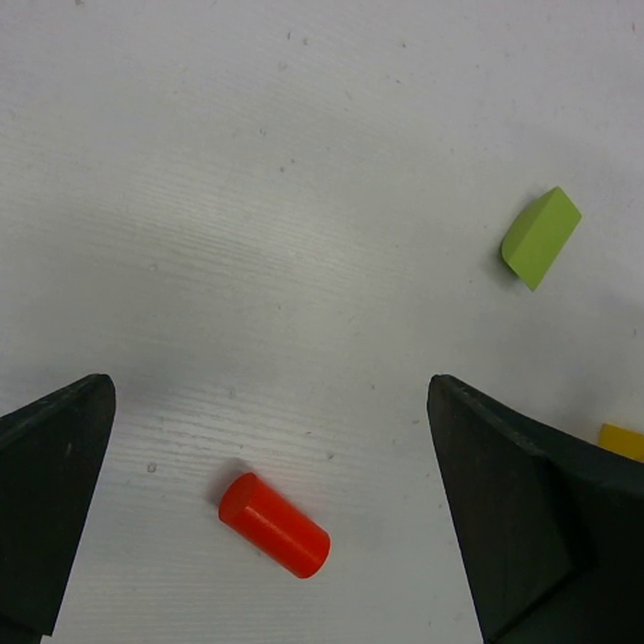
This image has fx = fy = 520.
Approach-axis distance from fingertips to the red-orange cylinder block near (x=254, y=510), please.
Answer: 0.9 centimeters from the fingertips.
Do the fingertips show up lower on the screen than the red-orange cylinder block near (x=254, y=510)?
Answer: No.
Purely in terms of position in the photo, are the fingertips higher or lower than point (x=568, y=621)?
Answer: The fingertips are higher in the photo.
